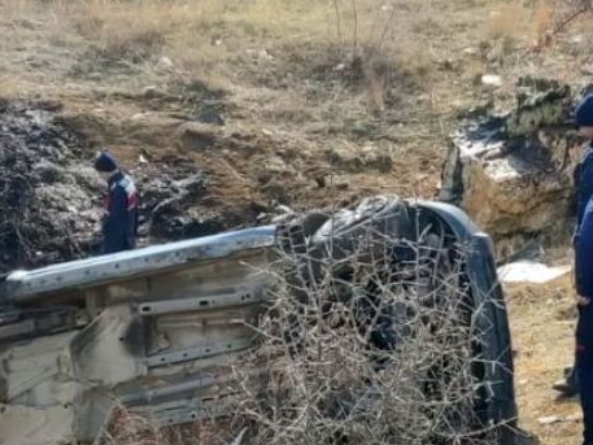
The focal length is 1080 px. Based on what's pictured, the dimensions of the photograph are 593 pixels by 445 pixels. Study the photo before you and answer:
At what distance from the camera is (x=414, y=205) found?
5.05 m

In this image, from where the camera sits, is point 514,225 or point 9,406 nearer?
point 9,406

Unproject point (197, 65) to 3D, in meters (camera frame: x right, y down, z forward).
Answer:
(-1.25, -2.00, 14.13)

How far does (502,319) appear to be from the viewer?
467 cm

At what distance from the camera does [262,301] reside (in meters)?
4.68

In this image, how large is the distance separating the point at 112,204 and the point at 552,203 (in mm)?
3857

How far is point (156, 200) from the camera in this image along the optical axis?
11307 millimetres

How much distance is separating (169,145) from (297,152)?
1394 mm

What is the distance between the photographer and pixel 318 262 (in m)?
4.57

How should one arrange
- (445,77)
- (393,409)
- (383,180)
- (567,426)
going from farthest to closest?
(445,77), (383,180), (567,426), (393,409)

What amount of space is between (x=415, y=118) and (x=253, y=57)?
2.72m

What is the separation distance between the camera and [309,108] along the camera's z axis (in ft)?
43.6

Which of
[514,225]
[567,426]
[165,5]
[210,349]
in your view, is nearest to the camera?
[210,349]

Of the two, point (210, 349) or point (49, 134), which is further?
point (49, 134)

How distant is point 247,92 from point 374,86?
1584mm

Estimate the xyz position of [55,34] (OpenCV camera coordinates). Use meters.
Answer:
(-3.23, -2.52, 15.09)

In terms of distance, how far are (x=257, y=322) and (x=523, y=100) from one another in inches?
228

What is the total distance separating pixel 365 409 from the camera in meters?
3.89

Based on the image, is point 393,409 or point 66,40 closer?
point 393,409

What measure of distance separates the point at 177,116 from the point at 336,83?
2.43 m

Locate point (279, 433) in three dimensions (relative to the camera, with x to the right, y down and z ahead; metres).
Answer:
(-0.06, 0.75, 3.82)

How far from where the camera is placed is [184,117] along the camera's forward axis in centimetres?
1261

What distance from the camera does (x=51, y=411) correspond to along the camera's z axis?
484cm
